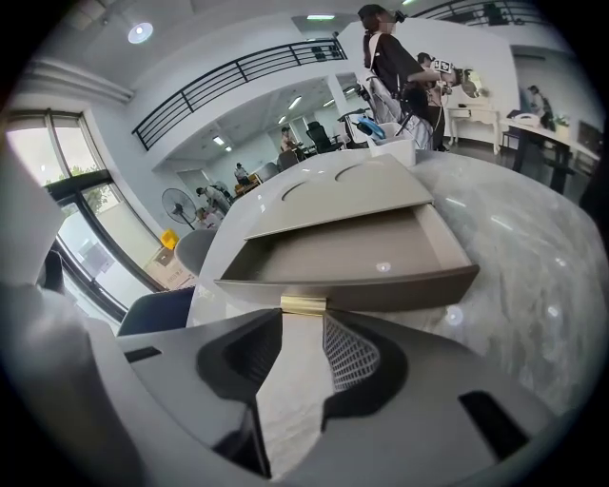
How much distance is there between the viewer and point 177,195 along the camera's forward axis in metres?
2.02

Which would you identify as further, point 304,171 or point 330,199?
point 304,171

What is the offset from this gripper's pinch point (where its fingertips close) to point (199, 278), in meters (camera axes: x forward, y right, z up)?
(0.181, -0.251, -0.038)

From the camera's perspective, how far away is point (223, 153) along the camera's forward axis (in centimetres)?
483.8

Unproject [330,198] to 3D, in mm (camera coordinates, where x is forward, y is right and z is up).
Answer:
(188, 31, 56)

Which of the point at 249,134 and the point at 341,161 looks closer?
the point at 341,161

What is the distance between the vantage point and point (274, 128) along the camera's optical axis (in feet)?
17.00

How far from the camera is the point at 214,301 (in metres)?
0.21

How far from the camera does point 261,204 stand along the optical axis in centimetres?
52.0

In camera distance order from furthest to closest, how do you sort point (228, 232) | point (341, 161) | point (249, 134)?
point (249, 134) > point (341, 161) > point (228, 232)

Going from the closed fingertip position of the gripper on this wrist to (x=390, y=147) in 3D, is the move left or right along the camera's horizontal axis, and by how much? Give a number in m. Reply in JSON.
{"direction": "right", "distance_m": 0.178}

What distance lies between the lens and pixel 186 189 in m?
3.67

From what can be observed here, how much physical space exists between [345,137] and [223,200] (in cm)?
392.8

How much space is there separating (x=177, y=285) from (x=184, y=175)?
4.17 m

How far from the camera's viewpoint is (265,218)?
0.754 ft

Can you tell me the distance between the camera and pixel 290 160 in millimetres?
2777

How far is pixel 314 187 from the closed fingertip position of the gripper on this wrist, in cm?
19.8

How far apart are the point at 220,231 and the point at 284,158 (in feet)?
9.10

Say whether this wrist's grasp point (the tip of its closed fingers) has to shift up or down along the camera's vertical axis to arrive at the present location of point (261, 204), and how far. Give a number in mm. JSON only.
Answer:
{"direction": "up", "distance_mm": 192}

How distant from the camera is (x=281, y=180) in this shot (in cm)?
71.5

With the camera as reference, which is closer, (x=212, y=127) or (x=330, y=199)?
(x=330, y=199)

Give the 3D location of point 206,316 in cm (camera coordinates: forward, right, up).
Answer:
(19.2, -16.7, -12.7)

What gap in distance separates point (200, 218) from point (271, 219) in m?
4.47

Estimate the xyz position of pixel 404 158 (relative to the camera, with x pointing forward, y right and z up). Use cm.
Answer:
(24.5, 20.5, 17.2)

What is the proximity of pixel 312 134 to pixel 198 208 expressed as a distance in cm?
403.4

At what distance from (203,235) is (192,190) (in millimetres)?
5181

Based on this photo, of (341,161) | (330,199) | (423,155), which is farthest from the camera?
(341,161)
